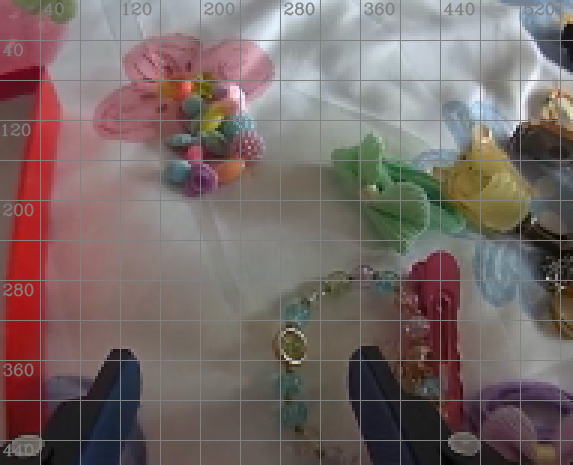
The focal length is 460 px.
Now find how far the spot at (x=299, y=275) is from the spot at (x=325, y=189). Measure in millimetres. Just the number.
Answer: 37
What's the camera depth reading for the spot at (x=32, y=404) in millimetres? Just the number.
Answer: 111
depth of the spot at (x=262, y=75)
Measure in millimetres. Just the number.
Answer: 202
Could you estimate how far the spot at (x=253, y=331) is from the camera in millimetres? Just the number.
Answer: 143
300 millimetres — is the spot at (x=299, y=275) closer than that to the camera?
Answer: yes
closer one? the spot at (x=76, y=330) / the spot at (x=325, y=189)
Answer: spot at (x=76, y=330)
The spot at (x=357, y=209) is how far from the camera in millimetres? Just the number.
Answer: 169
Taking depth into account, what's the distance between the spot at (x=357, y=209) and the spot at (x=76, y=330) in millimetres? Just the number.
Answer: 108
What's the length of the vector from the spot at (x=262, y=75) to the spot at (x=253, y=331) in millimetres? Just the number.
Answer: 119
